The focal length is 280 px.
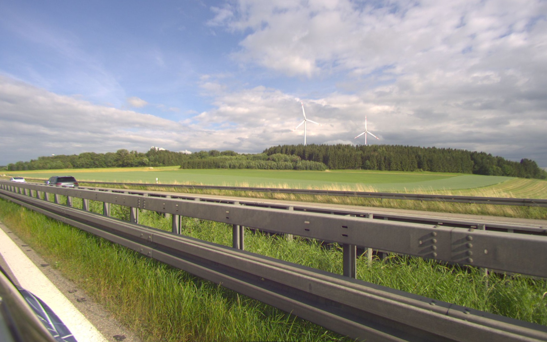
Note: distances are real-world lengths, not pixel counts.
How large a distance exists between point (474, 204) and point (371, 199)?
4.68 meters

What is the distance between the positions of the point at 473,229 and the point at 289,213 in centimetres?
658

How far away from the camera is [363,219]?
34.4 feet

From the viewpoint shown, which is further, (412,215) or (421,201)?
(421,201)

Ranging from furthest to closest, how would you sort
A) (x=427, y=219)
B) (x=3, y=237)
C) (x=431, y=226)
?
(x=427, y=219)
(x=431, y=226)
(x=3, y=237)

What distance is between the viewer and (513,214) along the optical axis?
11571 millimetres

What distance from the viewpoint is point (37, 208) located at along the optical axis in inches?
316

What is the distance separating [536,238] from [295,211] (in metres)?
8.17

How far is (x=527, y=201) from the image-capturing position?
11.5 m

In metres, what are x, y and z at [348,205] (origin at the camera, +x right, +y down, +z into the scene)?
(4.51, 1.95, 16.11)

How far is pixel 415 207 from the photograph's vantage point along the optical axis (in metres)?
14.0

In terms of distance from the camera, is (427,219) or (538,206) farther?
(538,206)

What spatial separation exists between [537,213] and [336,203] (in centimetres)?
864

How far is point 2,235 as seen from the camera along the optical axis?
699cm

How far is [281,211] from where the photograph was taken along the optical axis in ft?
42.8

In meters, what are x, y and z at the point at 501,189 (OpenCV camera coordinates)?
(10.45, 0.85, 12.81)

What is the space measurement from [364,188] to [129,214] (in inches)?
506

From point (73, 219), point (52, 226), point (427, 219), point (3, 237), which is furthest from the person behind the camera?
point (427, 219)

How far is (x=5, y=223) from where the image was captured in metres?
8.84

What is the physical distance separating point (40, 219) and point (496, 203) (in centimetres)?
1633

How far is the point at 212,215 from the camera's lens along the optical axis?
12.0 metres

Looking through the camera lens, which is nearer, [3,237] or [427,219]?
[3,237]

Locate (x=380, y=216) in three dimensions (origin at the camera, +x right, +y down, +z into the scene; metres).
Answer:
(4.43, 1.79, 11.32)
